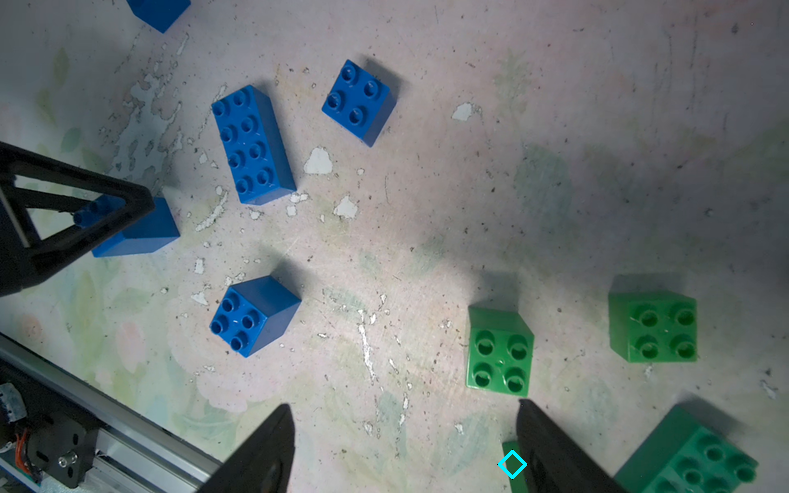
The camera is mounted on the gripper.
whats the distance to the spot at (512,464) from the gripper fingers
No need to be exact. About 126 millimetres.
